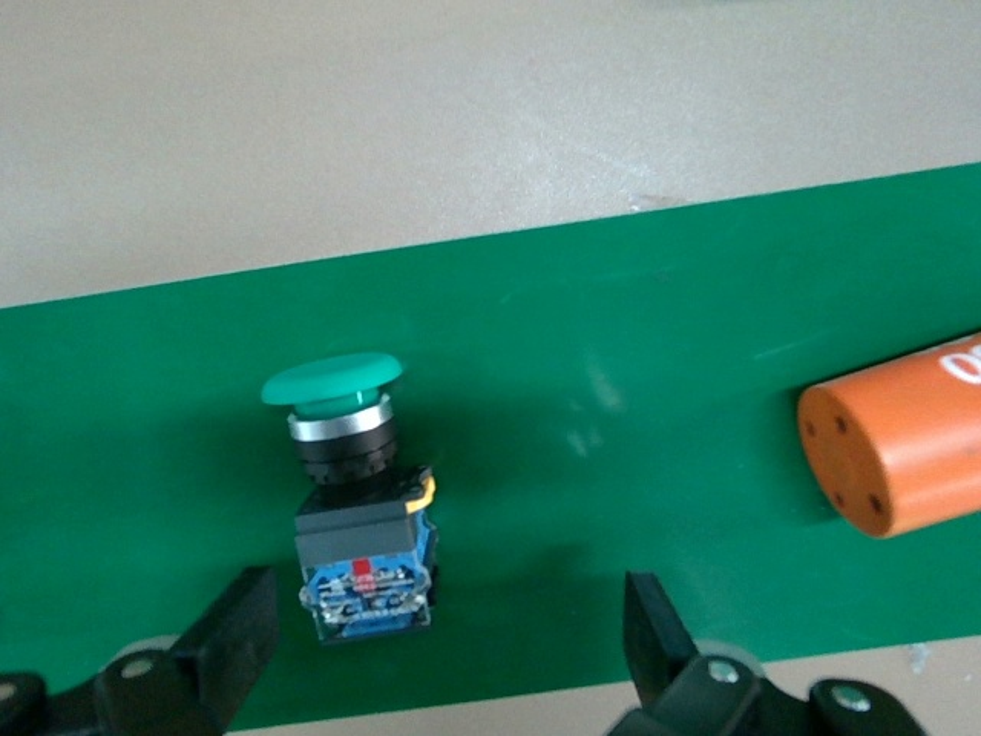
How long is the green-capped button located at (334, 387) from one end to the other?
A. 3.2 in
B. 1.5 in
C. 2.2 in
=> B. 1.5 in
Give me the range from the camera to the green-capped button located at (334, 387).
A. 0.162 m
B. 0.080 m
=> A. 0.162 m
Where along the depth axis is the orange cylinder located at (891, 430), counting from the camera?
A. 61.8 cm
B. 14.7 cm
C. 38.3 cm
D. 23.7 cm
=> B. 14.7 cm
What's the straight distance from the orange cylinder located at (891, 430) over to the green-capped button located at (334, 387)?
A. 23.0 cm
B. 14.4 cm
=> B. 14.4 cm
